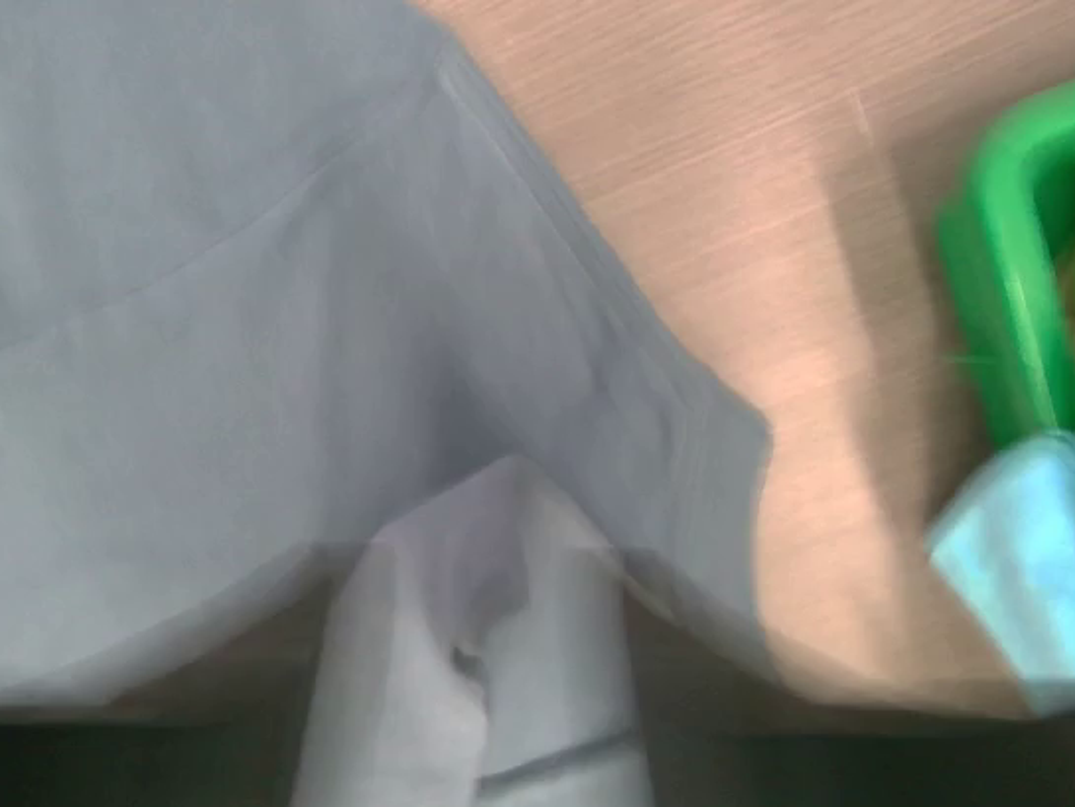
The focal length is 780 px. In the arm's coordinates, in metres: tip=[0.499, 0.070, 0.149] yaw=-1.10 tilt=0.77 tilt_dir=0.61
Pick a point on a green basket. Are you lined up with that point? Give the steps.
Green basket: pixel (1026, 196)
Where the gripper would land, going straight down: (524, 482)
Gap right in the picture ≈ 0.127 m
Gap up in the picture ≈ 0.082 m
Picture right, in the arm's axes = (cos(yaw), sin(yaw)) = (cos(-1.10), sin(-1.10)) = (0.454, -0.891)
Picture up, in the arm's axes = (-sin(yaw), cos(yaw)) = (0.891, 0.454)
Move = gap right × picture right + gap up × picture up = 0.127 × (0.454, -0.891) + 0.082 × (0.891, 0.454) = (0.131, -0.076) m
Goal = tip + move = (0.499, 0.070) + (0.131, -0.076) = (0.630, -0.006) m
Length of the move = √(0.131² + (-0.076)²) = 0.151 m
Lined up (within 0.02 m)? 0.151 ≥ 0.02, so no
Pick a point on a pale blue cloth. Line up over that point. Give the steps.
Pale blue cloth: pixel (1018, 543)
Where the gripper would land, going straight down: (524, 482)
Gap right in the picture ≈ 0.141 m
Gap up in the picture ≈ -0.008 m
Picture right, in the arm's axes = (cos(yaw), sin(yaw)) = (cos(-1.10), sin(-1.10)) = (0.454, -0.891)
Picture up, in the arm's axes = (-sin(yaw), cos(yaw)) = (0.891, 0.454)
Move = gap right × picture right + gap up × picture up = 0.141 × (0.454, -0.891) + (-0.008) × (0.891, 0.454) = (0.057, -0.129) m
Goal = tip + move = (0.499, 0.070) + (0.057, -0.129) = (0.556, -0.059) m
Length of the move = √(0.057² + (-0.129)²) = 0.141 m
Lined up before moving (within 0.02 m)? 0.141 ≥ 0.02, so no
